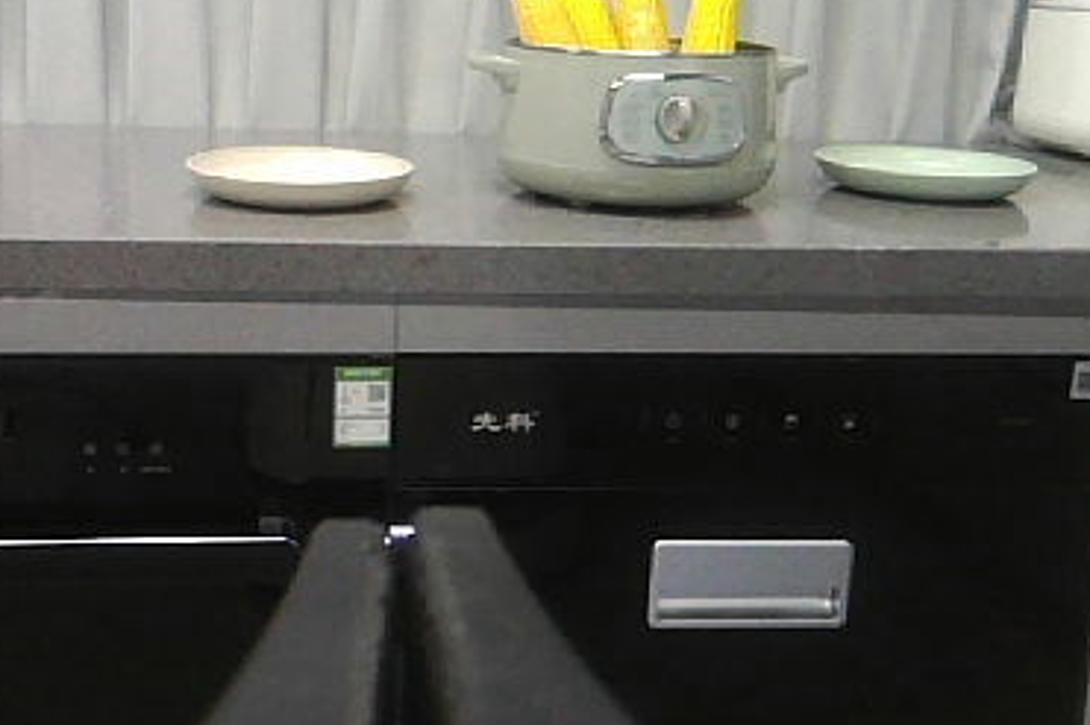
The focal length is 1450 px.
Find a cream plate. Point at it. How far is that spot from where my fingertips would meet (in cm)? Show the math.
Where the fingertips would meet: pixel (399, 607), depth ≈ 12.0 cm
Cream plate: pixel (260, 183), depth ≈ 116.4 cm
Ahead = object depth − fingertip depth = 116.4 − 12.0 = 104.4 cm
Right of the fingertips ≈ -10.9 cm
Down from the fingertips ≈ -8.0 cm
Straight-line distance = √(ahead² + right² + down²) = √(104.4² + (-10.9)² + (-8.0)²) = 105.3 cm
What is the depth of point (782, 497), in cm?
116.4
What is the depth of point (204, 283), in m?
1.07
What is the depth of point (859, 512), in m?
1.17
